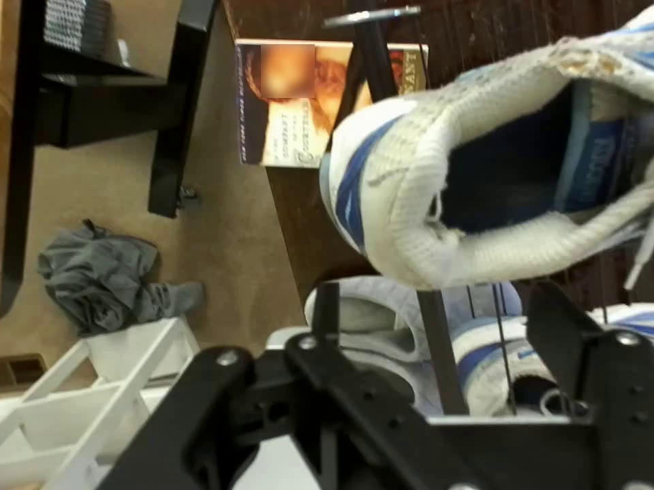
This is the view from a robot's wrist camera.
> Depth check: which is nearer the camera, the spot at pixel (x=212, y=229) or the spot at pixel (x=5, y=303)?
the spot at pixel (x=5, y=303)
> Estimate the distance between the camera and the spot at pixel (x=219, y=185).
1.43 m
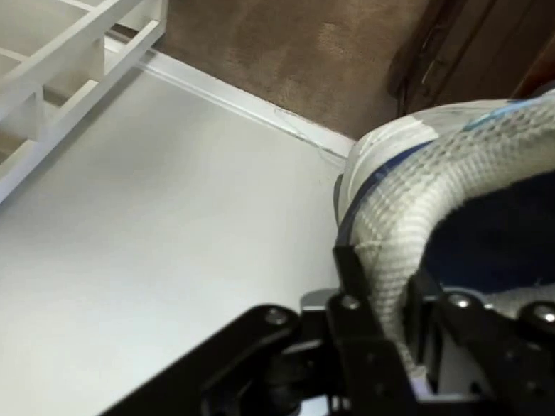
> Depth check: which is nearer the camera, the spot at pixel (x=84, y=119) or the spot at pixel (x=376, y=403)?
the spot at pixel (x=376, y=403)
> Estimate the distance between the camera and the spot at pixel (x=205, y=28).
1.32 m
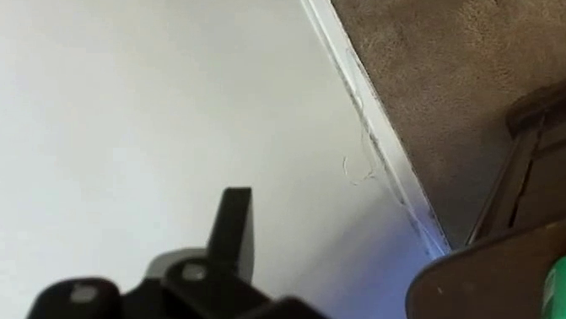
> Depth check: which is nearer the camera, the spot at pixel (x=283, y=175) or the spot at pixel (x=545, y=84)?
the spot at pixel (x=283, y=175)
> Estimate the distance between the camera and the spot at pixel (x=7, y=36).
0.52 m
